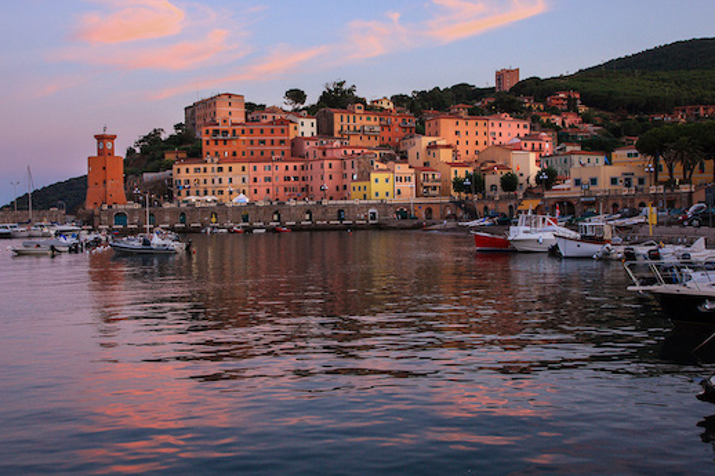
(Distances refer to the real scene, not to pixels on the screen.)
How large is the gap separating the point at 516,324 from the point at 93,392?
11081 millimetres

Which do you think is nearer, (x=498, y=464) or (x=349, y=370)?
(x=498, y=464)

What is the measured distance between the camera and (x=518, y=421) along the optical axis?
9.60 m

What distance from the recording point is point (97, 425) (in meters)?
9.49

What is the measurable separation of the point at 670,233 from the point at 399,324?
33.5 m

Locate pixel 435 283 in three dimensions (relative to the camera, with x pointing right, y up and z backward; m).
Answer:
(3.28, -1.93, -28.31)

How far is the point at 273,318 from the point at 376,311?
328 centimetres

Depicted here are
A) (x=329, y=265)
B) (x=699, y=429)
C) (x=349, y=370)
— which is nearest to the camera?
(x=699, y=429)

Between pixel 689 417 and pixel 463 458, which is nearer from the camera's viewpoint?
pixel 463 458

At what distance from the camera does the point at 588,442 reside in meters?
8.77

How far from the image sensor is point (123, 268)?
127 feet

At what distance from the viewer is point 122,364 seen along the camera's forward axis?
13491mm

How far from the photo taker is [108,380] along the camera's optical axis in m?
12.2

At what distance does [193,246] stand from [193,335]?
149 feet

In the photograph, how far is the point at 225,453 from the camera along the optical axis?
8.36 metres

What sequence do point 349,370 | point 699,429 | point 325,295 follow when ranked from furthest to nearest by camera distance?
point 325,295 > point 349,370 > point 699,429

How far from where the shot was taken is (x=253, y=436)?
8979mm

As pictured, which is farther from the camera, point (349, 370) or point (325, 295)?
point (325, 295)

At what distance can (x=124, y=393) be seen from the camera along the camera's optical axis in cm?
1125

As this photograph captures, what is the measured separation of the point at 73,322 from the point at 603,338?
47.5ft

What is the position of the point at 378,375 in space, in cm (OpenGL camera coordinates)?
(39, -254, -1231)

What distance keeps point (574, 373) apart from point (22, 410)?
9.51 meters

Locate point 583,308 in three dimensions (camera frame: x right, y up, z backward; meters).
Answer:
(6.97, -2.17, -20.95)
